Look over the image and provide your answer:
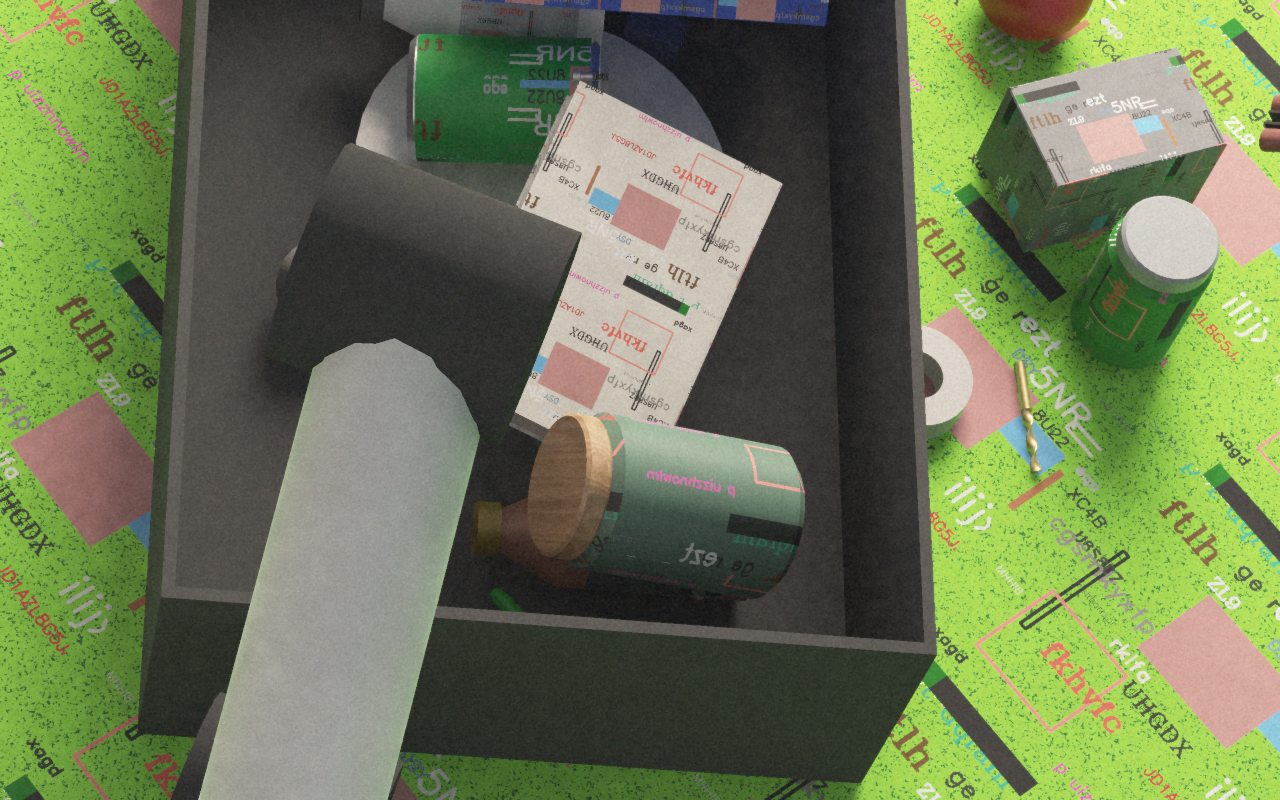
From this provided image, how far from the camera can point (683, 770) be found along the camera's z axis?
212.9 centimetres

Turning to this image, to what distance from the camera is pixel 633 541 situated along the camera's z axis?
202.9cm

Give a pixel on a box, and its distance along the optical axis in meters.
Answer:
(1098, 146), 2.290 meters

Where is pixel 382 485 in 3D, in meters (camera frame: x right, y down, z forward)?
(-0.097, 0.032, 1.464)

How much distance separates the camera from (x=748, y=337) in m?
2.269

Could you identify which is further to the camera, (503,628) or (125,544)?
(125,544)

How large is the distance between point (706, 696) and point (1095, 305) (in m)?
0.390

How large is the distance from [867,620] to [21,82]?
591 mm

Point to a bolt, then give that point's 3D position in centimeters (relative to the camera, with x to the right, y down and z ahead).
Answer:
(589,76), at (-2.9, -18.5, 220.9)

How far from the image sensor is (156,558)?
2.025 meters

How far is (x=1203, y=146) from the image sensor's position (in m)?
2.304

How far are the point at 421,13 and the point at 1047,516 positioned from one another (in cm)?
46.8

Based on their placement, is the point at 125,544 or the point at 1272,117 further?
the point at 125,544

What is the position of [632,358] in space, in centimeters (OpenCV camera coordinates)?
(-0.4, -2.3, 213.3)

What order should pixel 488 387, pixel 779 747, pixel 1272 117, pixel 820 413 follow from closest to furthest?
pixel 488 387
pixel 1272 117
pixel 779 747
pixel 820 413

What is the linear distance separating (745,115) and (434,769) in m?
0.478

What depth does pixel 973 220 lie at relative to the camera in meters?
2.341

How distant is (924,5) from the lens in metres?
2.412

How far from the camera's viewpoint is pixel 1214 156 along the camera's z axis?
2.317 metres
